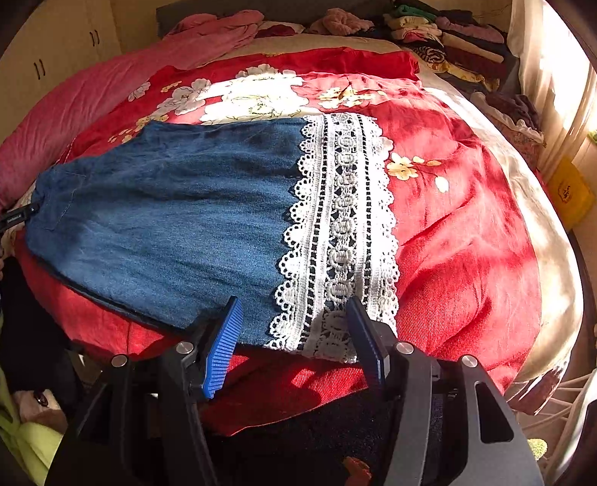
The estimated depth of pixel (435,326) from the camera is 10 centimetres.
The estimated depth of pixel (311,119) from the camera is 18 centimetres.
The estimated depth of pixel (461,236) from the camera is 15 centimetres.
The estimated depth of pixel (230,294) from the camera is 13 centimetres.
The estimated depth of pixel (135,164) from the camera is 21 centimetres.
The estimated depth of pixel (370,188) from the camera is 15 centimetres.
